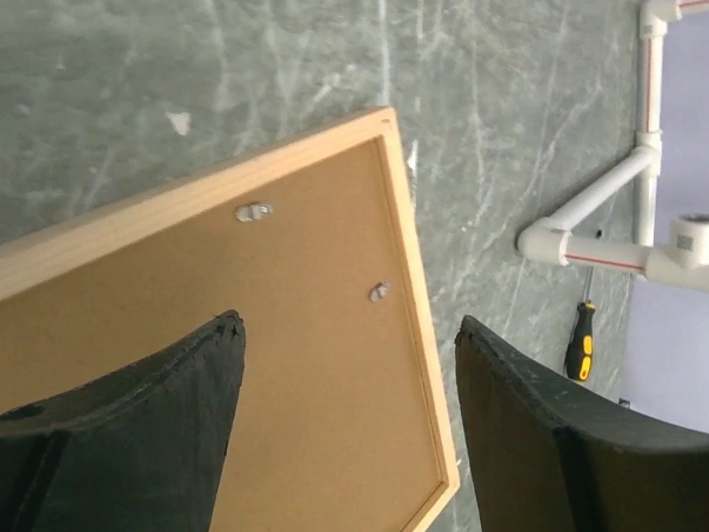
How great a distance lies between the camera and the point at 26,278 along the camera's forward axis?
0.19 m

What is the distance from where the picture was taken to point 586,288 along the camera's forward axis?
660 mm

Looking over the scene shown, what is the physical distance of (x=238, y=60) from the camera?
257mm

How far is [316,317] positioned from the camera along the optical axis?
12.18 inches

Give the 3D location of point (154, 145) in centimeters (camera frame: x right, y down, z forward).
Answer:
(-9.1, -5.5, 23.3)

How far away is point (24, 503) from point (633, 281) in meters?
0.91

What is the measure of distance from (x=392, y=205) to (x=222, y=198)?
0.13 meters

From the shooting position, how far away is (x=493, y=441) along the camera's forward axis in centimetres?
10.2

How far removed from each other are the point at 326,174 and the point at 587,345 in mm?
486

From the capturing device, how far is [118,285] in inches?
8.79

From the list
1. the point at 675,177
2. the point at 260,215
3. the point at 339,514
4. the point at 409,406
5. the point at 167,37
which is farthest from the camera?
the point at 675,177

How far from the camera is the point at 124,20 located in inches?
8.51

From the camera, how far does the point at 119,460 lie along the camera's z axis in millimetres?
76

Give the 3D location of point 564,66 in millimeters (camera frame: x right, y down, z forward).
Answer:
(220, -208, 520)

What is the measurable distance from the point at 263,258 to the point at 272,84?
0.307 feet

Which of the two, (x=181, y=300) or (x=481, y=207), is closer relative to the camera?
(x=181, y=300)

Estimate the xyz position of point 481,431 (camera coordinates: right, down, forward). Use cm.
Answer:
(2.9, 3.7, 11.3)

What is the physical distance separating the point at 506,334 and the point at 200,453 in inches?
17.62

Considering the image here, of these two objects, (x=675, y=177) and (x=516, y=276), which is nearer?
(x=516, y=276)

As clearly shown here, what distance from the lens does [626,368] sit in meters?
0.86

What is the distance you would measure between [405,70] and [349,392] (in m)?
0.22

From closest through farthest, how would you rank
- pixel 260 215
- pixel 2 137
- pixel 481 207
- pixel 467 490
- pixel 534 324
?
pixel 2 137, pixel 260 215, pixel 481 207, pixel 467 490, pixel 534 324
